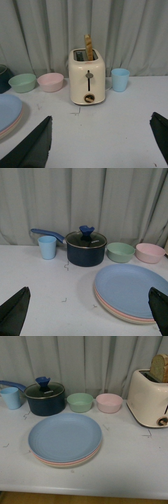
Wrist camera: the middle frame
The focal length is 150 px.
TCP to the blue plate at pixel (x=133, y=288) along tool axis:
27 cm
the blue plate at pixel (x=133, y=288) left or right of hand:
right
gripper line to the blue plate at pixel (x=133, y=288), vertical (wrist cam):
25 cm down
